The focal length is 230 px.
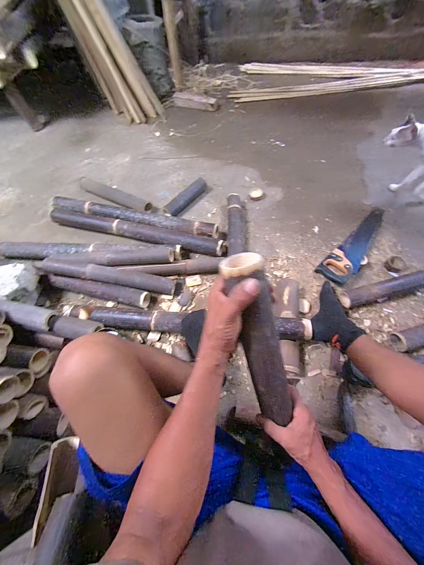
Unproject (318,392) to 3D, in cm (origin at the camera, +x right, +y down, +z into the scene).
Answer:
(31.1, 32.1, 66.1)

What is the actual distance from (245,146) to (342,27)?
3.829 feet

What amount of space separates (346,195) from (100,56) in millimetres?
1452

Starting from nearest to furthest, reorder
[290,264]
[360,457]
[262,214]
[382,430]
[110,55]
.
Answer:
[360,457]
[382,430]
[290,264]
[262,214]
[110,55]

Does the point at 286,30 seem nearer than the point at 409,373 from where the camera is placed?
No

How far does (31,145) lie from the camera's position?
52.21 inches

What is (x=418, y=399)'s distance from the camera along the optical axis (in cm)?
43.8

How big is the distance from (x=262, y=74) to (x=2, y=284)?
6.406 ft

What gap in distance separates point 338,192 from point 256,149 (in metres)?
0.488

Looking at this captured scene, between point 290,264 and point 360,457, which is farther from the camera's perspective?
point 290,264

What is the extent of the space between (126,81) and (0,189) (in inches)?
35.60

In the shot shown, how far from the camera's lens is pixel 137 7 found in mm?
1184

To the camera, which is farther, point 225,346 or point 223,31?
point 223,31

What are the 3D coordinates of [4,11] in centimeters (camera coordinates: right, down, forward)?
(-93.7, -122.2, 102.4)

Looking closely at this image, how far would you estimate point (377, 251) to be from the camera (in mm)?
851

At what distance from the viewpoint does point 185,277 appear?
886 millimetres

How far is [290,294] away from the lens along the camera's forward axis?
0.760 metres

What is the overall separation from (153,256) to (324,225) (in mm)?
713

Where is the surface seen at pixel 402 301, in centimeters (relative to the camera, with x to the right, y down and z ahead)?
(63.9, 6.3, 76.3)

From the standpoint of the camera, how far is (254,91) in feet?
4.842

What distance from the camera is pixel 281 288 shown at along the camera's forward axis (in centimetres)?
76.7

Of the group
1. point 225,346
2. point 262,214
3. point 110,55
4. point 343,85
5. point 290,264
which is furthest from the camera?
point 343,85

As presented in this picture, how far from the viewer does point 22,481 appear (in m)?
0.617
